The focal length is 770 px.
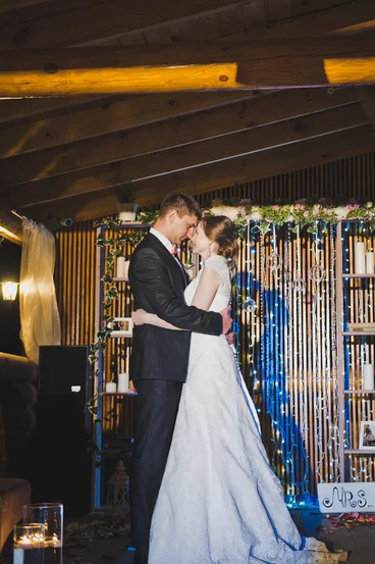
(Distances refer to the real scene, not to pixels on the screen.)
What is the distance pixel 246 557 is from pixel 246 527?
0.15 metres

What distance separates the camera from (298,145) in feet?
25.9

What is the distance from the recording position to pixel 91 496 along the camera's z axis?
687 cm

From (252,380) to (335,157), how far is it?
8.05 ft

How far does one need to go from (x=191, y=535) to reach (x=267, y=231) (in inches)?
174

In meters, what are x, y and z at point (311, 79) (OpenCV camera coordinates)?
(0.73, -1.20, 4.56)

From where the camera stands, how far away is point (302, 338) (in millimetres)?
7758

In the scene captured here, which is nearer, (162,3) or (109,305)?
(162,3)

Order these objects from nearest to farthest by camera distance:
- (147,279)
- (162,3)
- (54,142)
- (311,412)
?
1. (147,279)
2. (162,3)
3. (54,142)
4. (311,412)

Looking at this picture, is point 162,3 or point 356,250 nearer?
point 162,3

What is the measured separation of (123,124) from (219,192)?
221 centimetres

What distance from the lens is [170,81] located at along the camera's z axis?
457cm

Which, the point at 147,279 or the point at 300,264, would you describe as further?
the point at 300,264

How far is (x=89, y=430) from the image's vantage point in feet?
23.1

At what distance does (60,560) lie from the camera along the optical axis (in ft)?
7.84

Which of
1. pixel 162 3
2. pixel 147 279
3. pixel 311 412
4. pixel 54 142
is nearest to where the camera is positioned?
pixel 147 279

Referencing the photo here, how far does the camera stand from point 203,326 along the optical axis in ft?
13.2

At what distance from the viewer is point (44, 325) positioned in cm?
729

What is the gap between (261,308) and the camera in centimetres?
780

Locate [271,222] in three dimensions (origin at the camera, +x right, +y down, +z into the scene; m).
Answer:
(0.81, -0.57, 7.47)

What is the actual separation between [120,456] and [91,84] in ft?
12.2

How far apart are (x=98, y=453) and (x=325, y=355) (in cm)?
245

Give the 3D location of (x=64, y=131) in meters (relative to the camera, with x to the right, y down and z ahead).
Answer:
(-0.99, -1.21, 6.22)
